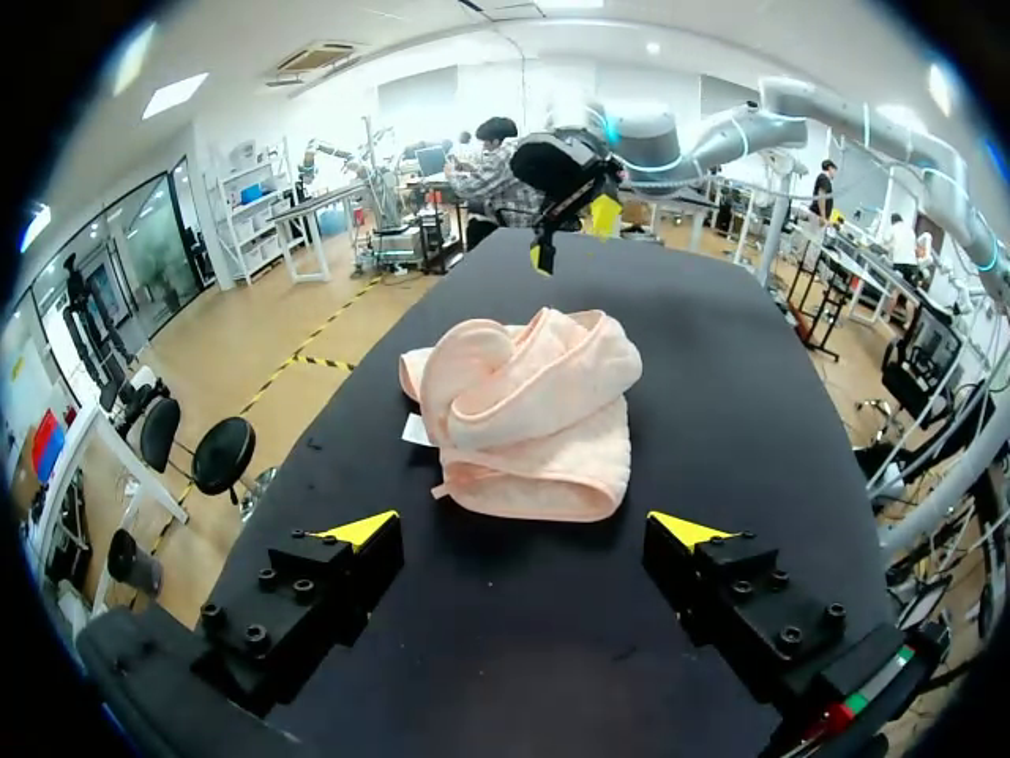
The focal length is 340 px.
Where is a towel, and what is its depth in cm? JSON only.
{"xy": [529, 411], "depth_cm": 23.6}
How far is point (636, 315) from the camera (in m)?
0.486
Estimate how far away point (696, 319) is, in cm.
48.2
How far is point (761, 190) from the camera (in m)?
1.769
